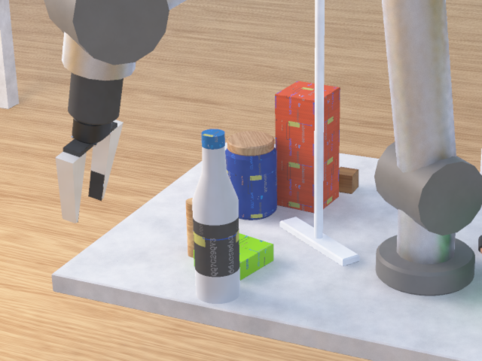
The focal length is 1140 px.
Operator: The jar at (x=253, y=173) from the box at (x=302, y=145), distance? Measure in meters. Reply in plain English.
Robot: They're about 0.1 metres apart.
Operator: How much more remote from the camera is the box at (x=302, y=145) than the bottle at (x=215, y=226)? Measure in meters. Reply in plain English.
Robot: 0.3 metres.
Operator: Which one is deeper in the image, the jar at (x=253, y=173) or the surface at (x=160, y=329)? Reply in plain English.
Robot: The surface at (x=160, y=329) lies farther out.
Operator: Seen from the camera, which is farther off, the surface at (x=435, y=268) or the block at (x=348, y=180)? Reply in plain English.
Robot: Probably the block at (x=348, y=180).
